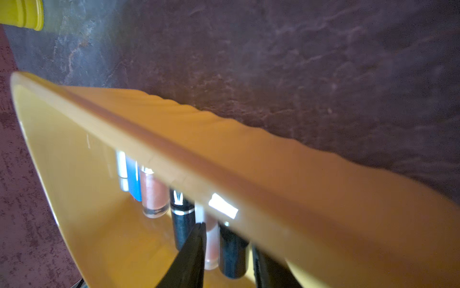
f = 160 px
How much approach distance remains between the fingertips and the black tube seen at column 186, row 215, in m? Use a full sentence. Counting only the direction the gripper points, the black tube seen at column 186, row 215 is ahead of the jaw tips by 0.011 metres.
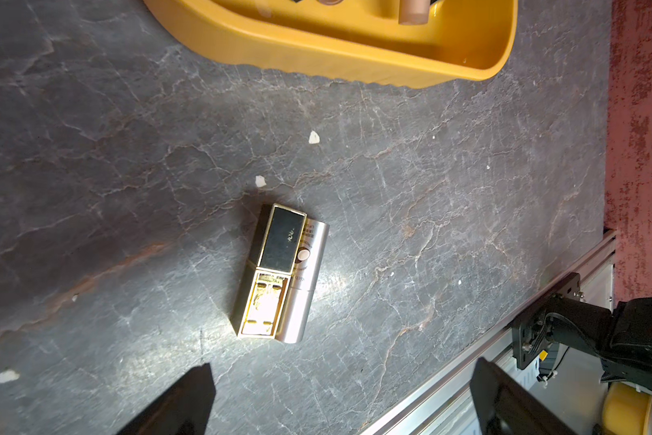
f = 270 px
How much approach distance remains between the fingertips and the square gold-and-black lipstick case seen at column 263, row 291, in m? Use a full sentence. Counting only the direction the gripper points, the square gold-and-black lipstick case seen at column 263, row 291 is ahead of the jaw tips by 0.066 metres.
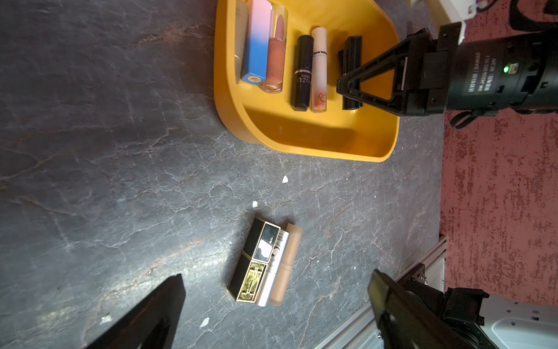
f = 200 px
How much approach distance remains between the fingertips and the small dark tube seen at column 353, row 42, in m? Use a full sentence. Counting only the direction the gripper points, the small dark tube seen at column 353, row 42 is ahead of the jaw tips by 0.242 metres.
